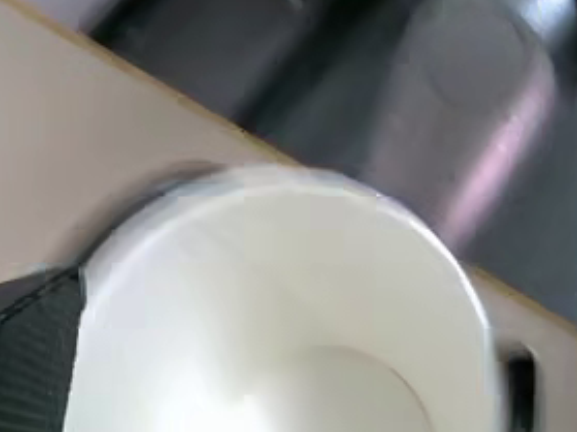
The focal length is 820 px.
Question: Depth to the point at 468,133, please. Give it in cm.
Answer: 42.5 cm

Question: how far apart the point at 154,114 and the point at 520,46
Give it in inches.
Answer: 7.1 in

